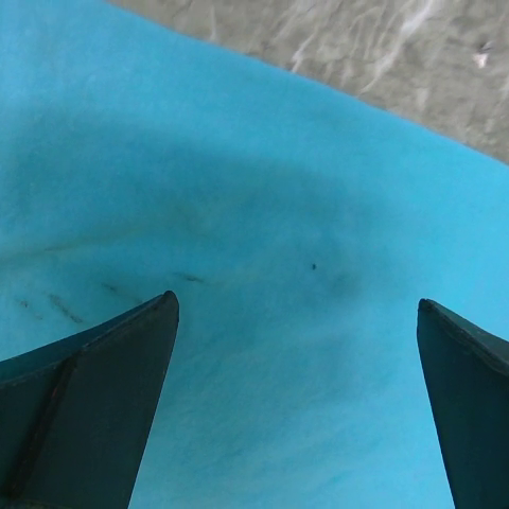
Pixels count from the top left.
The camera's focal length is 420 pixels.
Input: I'm aiming for the cloth at <152, 161>: left or right from here? Use a full sentence.
Output: With the gripper as reference, the cloth at <152, 161> sits to the left.
Input: What is the remaining forward travel for the fingers to reach the cloth at <152, 161>? Roughly is fine. Use a full sentence.
Output: Along where the gripper points, the separation between its tips and the cloth at <152, 161> is 4 centimetres.
